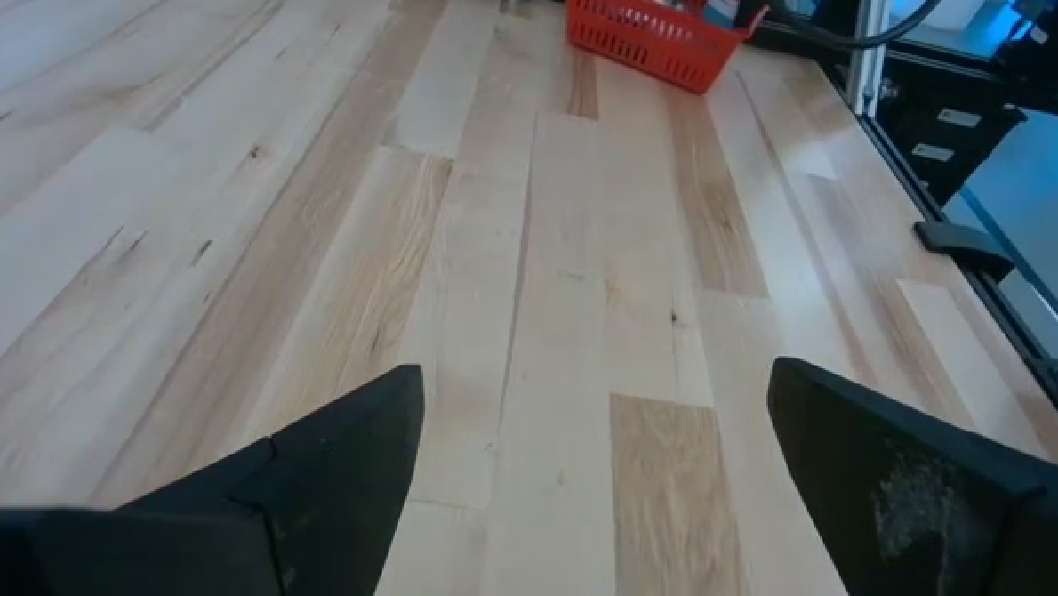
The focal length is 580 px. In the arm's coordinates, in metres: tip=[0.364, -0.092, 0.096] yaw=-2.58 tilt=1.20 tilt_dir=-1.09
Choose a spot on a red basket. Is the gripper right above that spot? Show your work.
Red basket: pixel (651, 36)
Going straight down, the gripper lands at: (517, 590)
Offset right in the picture ≈ 0.078 m
Offset up in the picture ≈ 0.390 m
Picture right, in the arm's axes = (cos(yaw), sin(yaw)) = (cos(-2.58), sin(-2.58)) = (-0.846, -0.533)
Picture up, in the arm's axes = (-sin(yaw), cos(yaw)) = (0.533, -0.846)
Move = offset right · picture right + offset up · picture up = 0.078 · (-0.846, -0.533) + 0.390 · (0.533, -0.846) = (0.142, -0.372) m
Target = tip + move = (0.364, -0.092) + (0.142, -0.372) = (0.506, -0.464) m
Distance to move = √(0.142² + (-0.372)²) = 0.398 m
Lined up (within 0.02 m)? 0.398 ≥ 0.02, so no
